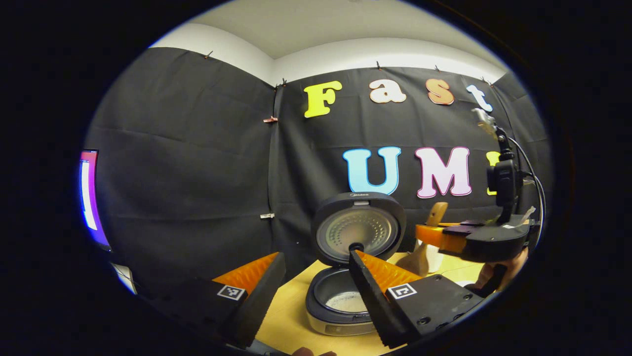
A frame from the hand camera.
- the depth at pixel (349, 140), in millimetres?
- 923 mm
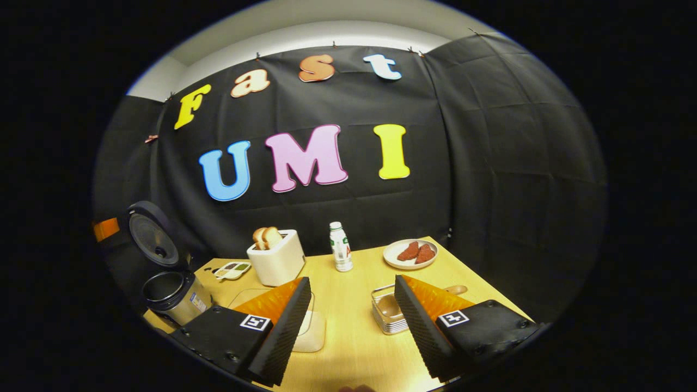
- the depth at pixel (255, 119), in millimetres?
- 725 mm
